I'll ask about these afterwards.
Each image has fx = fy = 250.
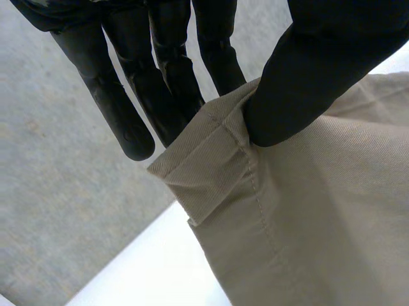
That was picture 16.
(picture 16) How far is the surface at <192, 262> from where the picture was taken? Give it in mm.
538 millimeters, roughly.
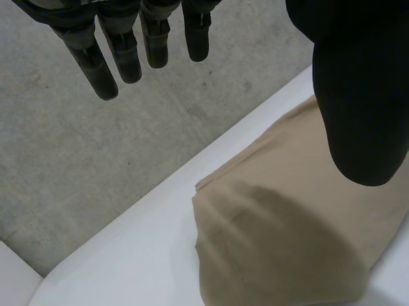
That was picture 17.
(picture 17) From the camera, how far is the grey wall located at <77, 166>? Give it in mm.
The grey wall located at <77, 166> sits about 657 millimeters away.
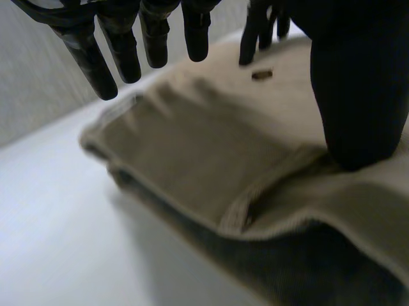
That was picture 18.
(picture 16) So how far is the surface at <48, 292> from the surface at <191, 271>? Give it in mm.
They're about 422 millimeters apart.
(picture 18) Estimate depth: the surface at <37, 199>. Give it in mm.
The depth is 385 millimeters.
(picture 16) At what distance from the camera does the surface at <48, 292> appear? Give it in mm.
Looks like 652 millimeters.
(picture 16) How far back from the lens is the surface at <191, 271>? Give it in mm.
Roughly 518 millimeters.
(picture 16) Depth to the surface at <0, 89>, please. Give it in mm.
It's roughly 603 millimeters from the lens.
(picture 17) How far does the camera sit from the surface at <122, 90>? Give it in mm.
It's about 677 millimeters away.
